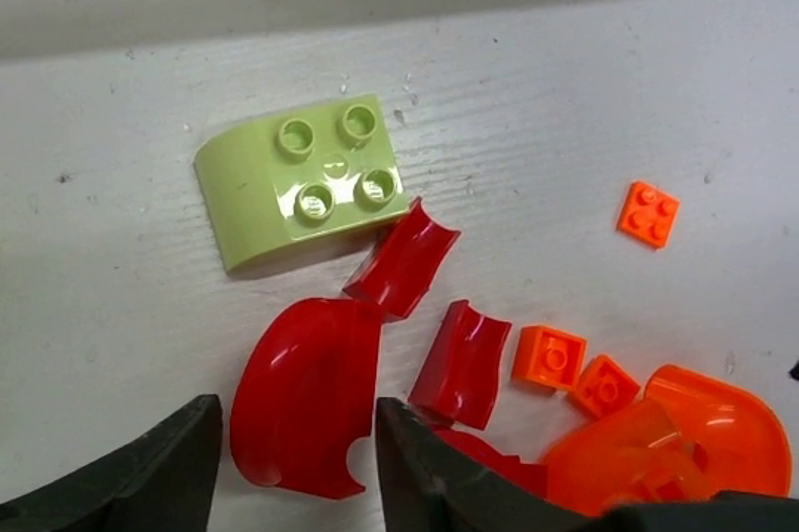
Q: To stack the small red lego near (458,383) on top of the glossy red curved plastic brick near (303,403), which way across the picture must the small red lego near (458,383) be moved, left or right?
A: left
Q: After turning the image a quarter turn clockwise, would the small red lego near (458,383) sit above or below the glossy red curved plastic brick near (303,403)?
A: below
